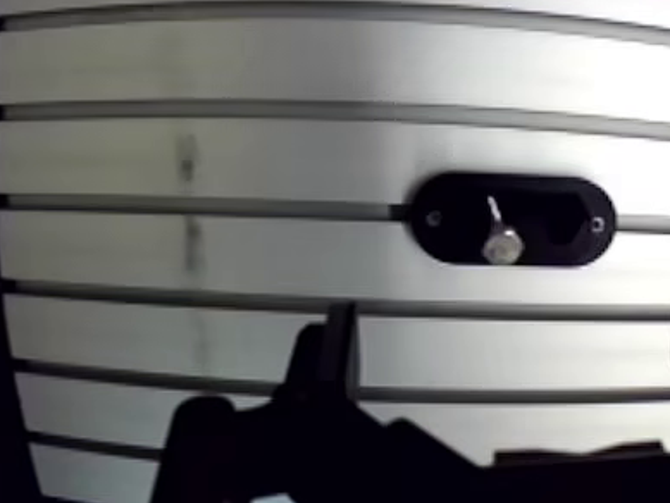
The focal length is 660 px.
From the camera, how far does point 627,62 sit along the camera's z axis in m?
0.300

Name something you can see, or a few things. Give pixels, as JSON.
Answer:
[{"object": "black oval holder", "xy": [514, 219]}]

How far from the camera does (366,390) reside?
0.361 metres

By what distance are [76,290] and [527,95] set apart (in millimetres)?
266

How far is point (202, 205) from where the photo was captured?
341 millimetres

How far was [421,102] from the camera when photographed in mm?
314

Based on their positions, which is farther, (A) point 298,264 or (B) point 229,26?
(A) point 298,264

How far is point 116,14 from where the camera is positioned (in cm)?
32.1

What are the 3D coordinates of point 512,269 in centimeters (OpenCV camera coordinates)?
(9.1, 0.9, 33.1)

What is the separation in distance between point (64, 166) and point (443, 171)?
0.201m

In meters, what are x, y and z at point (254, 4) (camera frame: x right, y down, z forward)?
(-0.042, -0.123, 0.314)

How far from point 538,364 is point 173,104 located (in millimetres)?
237

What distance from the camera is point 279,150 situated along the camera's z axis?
0.326m

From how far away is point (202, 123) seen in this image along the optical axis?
1.066 ft

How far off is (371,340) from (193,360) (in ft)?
0.323

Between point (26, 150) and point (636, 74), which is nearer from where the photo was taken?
point (636, 74)

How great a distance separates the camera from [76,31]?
12.54 inches
